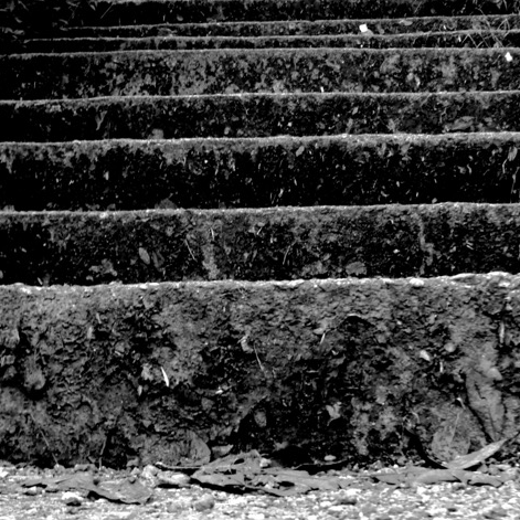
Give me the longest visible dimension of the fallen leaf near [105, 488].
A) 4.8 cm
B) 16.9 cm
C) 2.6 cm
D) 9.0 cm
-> D) 9.0 cm
